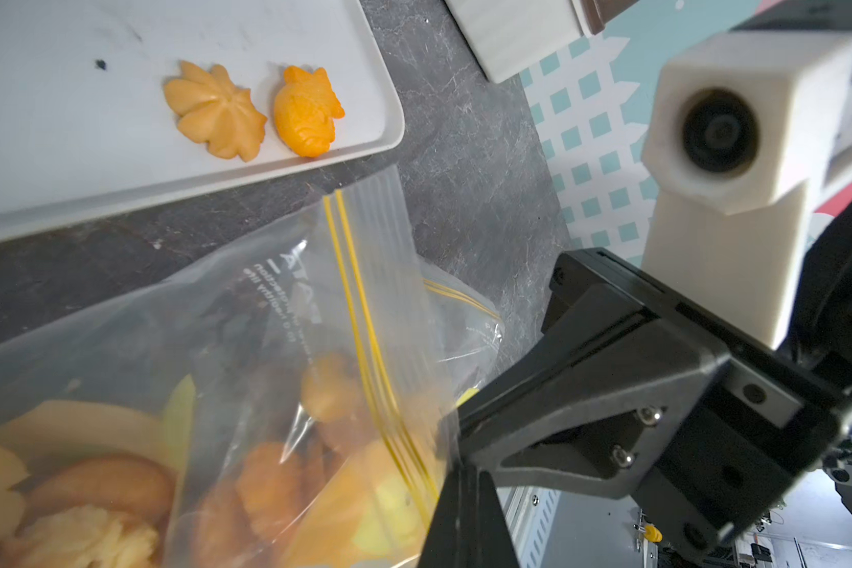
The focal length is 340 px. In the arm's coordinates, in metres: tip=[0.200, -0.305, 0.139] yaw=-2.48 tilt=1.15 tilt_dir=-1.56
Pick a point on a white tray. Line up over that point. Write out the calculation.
White tray: at (80, 150)
Where the gripper would land: (429, 487)
Offset right in the picture ≈ -0.088 m
Offset up in the picture ≈ 0.109 m
Picture right, in the arm's axes = (cos(yaw), sin(yaw)) = (cos(-2.48), sin(-2.48)) = (-0.789, -0.614)
Picture up, in the arm's axes = (-sin(yaw), cos(yaw)) = (0.614, -0.789)
Move = offset right × picture right + offset up × picture up = -0.088 × (-0.789, -0.614) + 0.109 × (0.614, -0.789) = (0.136, -0.032) m
Goal = tip + move = (0.200, -0.305) + (0.136, -0.032) = (0.336, -0.337) m
Length of the move = √(0.136² + (-0.032)²) = 0.140 m
Lined up already (within 0.02 m)? 0.140 ≥ 0.02, so no
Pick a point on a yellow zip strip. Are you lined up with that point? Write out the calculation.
Yellow zip strip: at (411, 446)
Where the gripper would land: (429, 487)
Offset right in the picture ≈ -0.009 m
Offset up in the picture ≈ 0.011 m
Picture right, in the arm's axes = (cos(yaw), sin(yaw)) = (cos(-2.48), sin(-2.48)) = (-0.789, -0.614)
Picture up, in the arm's axes = (-sin(yaw), cos(yaw)) = (0.614, -0.789)
Move = offset right × picture right + offset up × picture up = -0.009 × (-0.789, -0.614) + 0.011 × (0.614, -0.789) = (0.014, -0.003) m
Goal = tip + move = (0.200, -0.305) + (0.014, -0.003) = (0.214, -0.308) m
Length of the move = √(0.014² + (-0.003)²) = 0.014 m
Lined up (within 0.02 m)? 0.014 < 0.02, so yes
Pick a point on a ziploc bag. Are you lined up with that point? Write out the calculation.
Ziploc bag: at (169, 390)
Where the gripper would land: (429, 487)
Offset right in the picture ≈ -0.042 m
Offset up in the picture ≈ 0.029 m
Picture right, in the arm's axes = (cos(yaw), sin(yaw)) = (cos(-2.48), sin(-2.48)) = (-0.789, -0.614)
Picture up, in the arm's axes = (-sin(yaw), cos(yaw)) = (0.614, -0.789)
Move = offset right × picture right + offset up × picture up = -0.042 × (-0.789, -0.614) + 0.029 × (0.614, -0.789) = (0.051, 0.003) m
Goal = tip + move = (0.200, -0.305) + (0.051, 0.003) = (0.251, -0.302) m
Length of the move = √(0.051² + 0.003²) = 0.051 m
Lined up (within 0.02 m)? 0.051 ≥ 0.02, so no
